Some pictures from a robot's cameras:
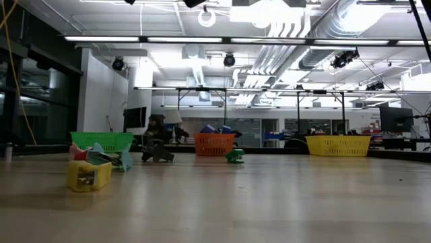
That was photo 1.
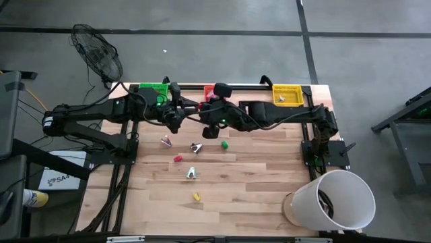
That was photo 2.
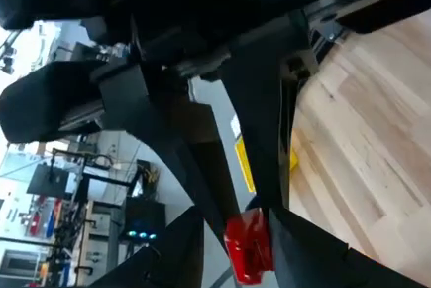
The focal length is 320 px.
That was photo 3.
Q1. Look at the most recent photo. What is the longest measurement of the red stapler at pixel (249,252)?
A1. 26 mm

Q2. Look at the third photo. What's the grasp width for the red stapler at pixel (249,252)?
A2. 15 mm

